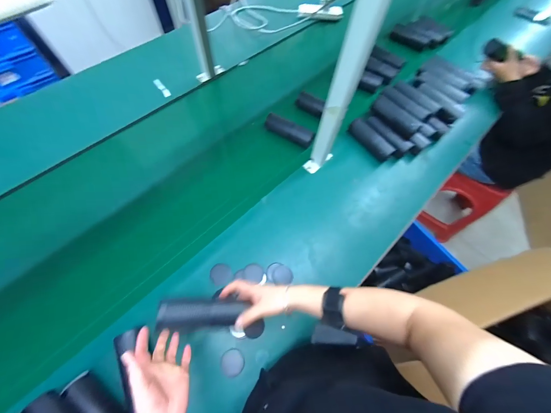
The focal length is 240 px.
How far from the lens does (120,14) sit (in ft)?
4.698

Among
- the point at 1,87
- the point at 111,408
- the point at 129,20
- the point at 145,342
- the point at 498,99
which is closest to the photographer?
the point at 145,342

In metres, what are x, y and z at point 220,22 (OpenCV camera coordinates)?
(-0.240, -0.808, 1.039)

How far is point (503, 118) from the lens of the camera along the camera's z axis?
0.979m

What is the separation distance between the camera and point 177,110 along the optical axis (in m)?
0.963

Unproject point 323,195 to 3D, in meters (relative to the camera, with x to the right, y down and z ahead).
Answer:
(0.144, -0.034, 0.709)

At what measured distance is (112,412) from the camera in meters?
0.459

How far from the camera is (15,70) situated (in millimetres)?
1338

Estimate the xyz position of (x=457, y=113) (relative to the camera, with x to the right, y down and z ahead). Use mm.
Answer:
(579, -296, 751)

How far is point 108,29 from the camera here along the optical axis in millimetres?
1422

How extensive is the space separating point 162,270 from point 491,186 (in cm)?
135.9

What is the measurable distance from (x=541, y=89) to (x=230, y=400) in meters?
1.388

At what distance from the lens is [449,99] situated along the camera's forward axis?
759mm

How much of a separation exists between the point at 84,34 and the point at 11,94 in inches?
20.70

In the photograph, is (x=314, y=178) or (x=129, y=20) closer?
(x=314, y=178)

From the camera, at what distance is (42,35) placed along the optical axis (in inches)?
52.56

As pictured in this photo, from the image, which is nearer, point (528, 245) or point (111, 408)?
point (111, 408)

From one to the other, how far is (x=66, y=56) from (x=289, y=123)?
1603mm

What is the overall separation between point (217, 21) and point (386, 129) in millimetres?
904

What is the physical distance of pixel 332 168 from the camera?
2.470 feet

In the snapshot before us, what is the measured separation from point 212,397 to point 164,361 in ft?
0.535

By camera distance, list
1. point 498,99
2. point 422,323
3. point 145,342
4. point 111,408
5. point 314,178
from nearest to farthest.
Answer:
point 422,323
point 145,342
point 111,408
point 314,178
point 498,99

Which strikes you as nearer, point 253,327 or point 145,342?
point 145,342
